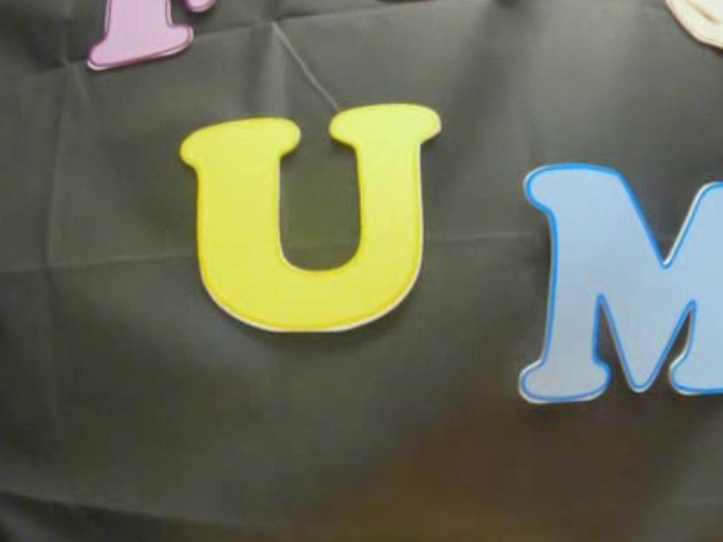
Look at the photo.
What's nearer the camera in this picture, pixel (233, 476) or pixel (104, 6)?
pixel (233, 476)
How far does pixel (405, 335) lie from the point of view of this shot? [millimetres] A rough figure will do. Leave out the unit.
743
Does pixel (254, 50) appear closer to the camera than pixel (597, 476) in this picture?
No.
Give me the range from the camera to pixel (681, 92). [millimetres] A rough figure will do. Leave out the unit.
744
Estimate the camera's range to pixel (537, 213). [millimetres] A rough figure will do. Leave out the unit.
745
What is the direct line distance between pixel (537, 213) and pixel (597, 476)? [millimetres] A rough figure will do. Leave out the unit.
415
